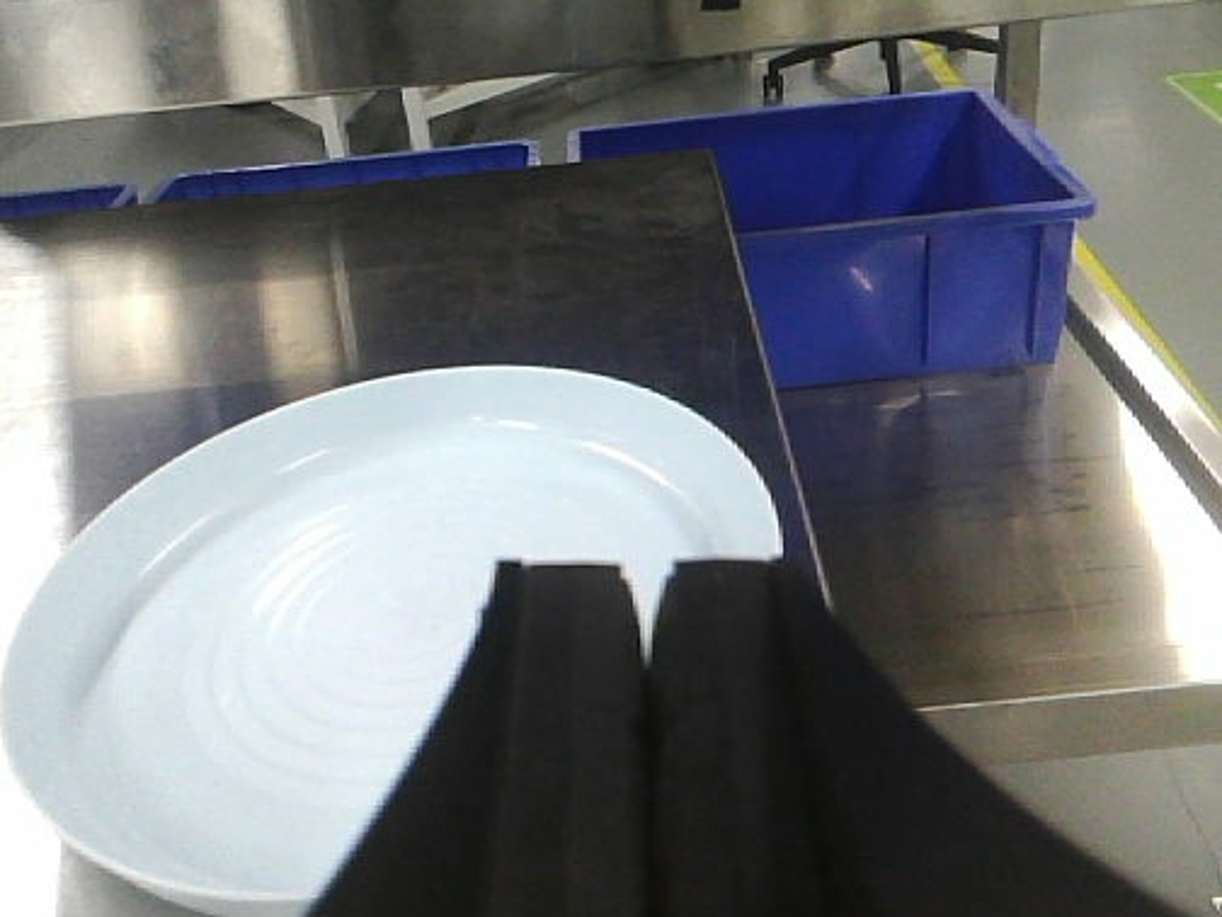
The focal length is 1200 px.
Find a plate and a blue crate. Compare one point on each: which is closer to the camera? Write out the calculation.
Plate: pixel (238, 651), depth ≈ 29.8 cm
Blue crate: pixel (908, 224), depth ≈ 102.3 cm
Depths: 29.8 < 102.3
Closer: plate
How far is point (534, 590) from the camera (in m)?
0.106
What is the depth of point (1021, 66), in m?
1.260
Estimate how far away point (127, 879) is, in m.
0.251
